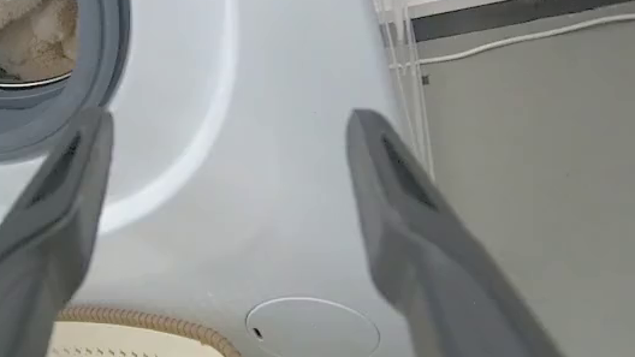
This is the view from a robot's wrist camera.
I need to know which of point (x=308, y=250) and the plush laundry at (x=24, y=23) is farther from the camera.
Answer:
the plush laundry at (x=24, y=23)
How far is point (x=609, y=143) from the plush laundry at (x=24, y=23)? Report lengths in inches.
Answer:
roughly 25.4 inches
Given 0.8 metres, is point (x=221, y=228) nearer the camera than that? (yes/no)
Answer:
yes
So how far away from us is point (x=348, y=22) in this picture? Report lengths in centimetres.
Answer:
roughly 30.7 centimetres
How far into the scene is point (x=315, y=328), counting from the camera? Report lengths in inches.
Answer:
roughly 20.8 inches
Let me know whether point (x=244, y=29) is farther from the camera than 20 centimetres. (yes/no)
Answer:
yes
